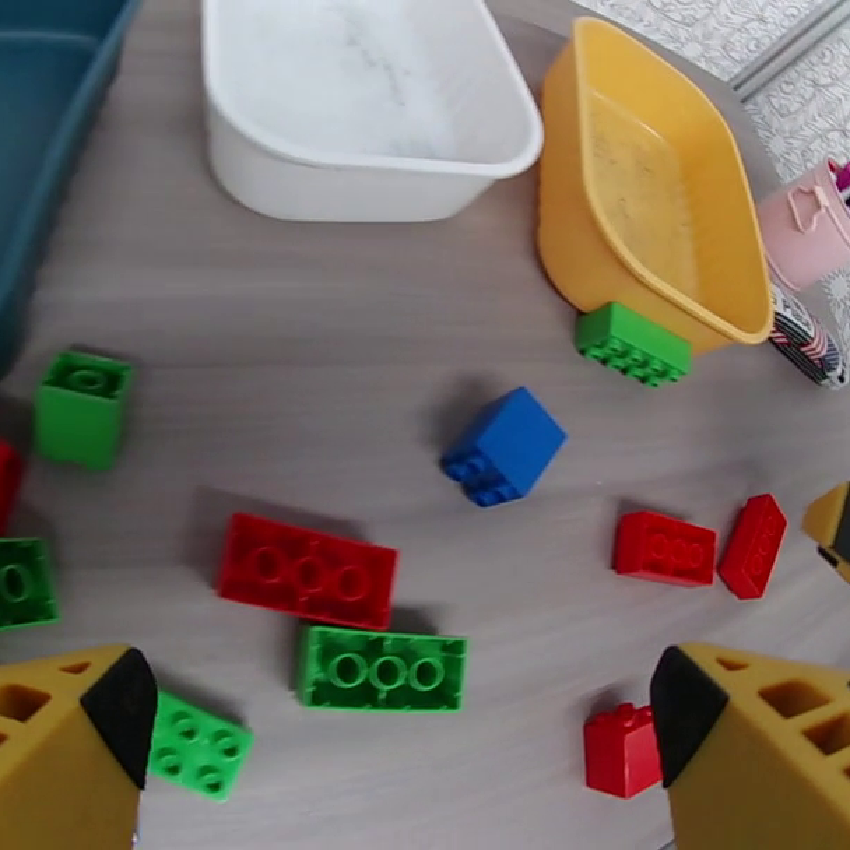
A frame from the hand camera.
Which edge of the photo, left or right, is the yellow tub located at (646, 197) farther from? left
Suppose the robot is aiming for the long green brick located at (380, 668) but is positioned above the small green brick located at (632, 344) by mistake. To fix this, should it move left or right? left
Looking through the wrist camera, on which side of the gripper would you find the lone blue brick located at (503, 445): right or left? right
Viewing this photo on a small screen that starts at the top and scrolls down, which of the long red brick located at (306, 569) or the small green brick located at (632, 344) comes into view last? the long red brick
